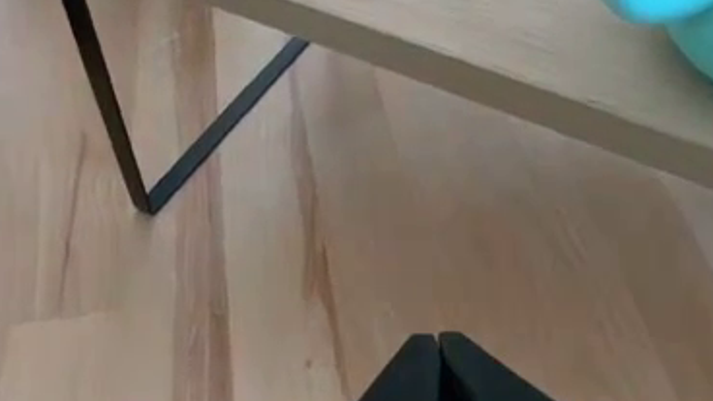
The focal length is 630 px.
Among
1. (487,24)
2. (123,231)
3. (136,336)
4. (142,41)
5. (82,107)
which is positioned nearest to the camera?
(487,24)

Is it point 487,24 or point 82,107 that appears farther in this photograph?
point 82,107

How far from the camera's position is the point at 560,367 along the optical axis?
26.7 cm

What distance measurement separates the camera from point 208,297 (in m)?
0.284

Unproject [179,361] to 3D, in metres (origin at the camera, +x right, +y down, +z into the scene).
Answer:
(-0.075, 0.069, 0.263)

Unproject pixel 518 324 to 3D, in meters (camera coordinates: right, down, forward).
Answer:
(0.074, 0.057, 0.280)

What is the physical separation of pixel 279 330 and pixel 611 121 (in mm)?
171

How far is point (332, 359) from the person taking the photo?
10.47 inches

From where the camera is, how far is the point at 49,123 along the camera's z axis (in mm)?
351

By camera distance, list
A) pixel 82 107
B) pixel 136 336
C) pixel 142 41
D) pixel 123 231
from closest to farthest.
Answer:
pixel 136 336
pixel 123 231
pixel 82 107
pixel 142 41

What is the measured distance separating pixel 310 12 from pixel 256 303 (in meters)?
0.148

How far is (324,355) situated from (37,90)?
0.235m

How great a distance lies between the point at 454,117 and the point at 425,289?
0.394 feet

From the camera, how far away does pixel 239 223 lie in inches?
12.26

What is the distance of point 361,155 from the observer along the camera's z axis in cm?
34.5

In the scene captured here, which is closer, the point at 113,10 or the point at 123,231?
the point at 123,231

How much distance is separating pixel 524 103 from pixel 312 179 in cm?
18.1

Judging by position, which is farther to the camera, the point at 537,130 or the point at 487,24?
the point at 537,130

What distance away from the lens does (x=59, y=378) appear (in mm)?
256

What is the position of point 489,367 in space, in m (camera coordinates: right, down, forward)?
(0.019, 0.024, 0.087)

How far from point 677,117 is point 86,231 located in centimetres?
26.1

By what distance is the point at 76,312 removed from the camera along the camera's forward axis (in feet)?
0.907

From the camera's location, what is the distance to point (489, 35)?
0.565 ft
